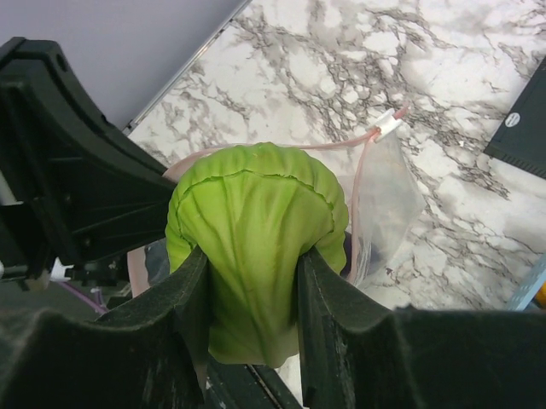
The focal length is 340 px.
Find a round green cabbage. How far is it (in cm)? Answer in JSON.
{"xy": [257, 231], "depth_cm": 11.6}
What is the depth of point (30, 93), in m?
0.121
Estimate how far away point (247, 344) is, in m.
0.122
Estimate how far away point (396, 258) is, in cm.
44.2
